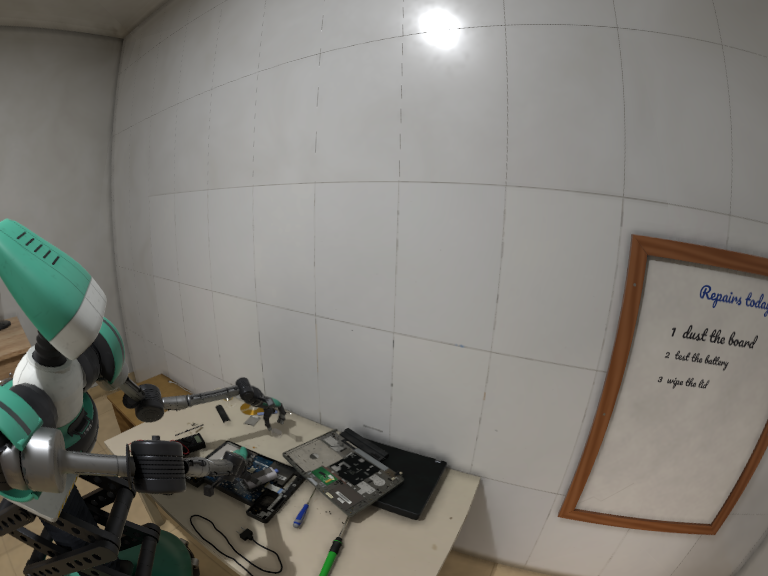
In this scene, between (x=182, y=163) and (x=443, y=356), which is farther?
(x=182, y=163)

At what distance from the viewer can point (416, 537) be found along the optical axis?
83.1 centimetres

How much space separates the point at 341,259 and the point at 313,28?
0.819m

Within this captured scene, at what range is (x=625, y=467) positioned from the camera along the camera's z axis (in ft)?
2.705

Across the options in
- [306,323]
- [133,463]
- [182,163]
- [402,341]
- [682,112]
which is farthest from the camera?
[182,163]

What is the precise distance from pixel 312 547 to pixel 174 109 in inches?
74.99

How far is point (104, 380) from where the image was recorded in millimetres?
723

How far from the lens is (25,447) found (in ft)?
1.019

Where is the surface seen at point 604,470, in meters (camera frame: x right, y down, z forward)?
(0.654, 0.541, 0.858)

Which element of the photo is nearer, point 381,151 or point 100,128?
point 381,151

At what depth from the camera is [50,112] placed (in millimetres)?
1418

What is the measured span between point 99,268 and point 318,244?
1897mm

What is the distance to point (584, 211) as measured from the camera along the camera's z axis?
791 millimetres

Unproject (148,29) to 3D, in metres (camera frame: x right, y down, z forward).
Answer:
(-1.442, -1.582, 1.521)

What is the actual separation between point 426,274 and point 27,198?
7.763 feet

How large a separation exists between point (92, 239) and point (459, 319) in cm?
237.3

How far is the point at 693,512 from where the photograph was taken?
2.346ft

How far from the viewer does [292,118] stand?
3.731 ft

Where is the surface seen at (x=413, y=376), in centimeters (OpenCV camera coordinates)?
(9.2, 27.5, 111.5)

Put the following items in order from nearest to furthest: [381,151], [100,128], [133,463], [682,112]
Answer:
[133,463] → [682,112] → [381,151] → [100,128]

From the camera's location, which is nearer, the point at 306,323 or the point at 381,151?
the point at 381,151

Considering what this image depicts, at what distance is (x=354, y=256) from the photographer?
1.128 meters

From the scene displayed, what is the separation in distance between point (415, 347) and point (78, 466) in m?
0.915
